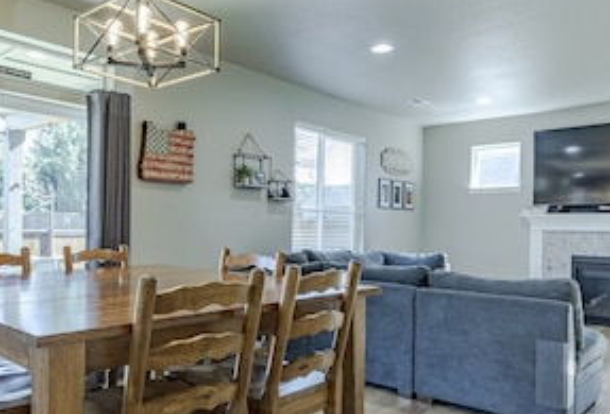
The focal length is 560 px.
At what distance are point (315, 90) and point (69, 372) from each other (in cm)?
521

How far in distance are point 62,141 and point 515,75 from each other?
4.18 m

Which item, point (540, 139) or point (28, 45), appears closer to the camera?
point (28, 45)

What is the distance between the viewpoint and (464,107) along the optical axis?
23.7 feet

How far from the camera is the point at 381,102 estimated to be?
6839 millimetres

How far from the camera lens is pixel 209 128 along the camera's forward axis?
188 inches

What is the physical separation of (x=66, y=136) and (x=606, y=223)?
6.08 m

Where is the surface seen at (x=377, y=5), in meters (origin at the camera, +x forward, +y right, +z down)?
(3.85, 0.41, -1.29)

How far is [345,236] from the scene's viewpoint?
6.95 meters

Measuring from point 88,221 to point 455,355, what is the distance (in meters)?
2.54

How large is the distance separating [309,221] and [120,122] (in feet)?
9.74

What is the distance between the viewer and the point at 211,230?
485cm

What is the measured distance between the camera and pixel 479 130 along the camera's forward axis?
8.11 m

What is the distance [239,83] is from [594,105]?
4.36 metres

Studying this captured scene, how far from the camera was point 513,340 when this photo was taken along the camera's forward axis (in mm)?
3444

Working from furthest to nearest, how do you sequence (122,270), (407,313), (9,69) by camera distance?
(407,313) > (9,69) > (122,270)

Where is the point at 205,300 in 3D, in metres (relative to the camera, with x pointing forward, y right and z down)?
(1.41, -0.26, 0.24)

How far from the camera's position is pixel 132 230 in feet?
13.3

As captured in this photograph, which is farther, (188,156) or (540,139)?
(540,139)

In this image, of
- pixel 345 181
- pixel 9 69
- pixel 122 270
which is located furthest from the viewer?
pixel 345 181

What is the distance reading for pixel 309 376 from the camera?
2.04 m

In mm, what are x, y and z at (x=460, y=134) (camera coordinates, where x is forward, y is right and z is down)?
(8256, 1983, -955)
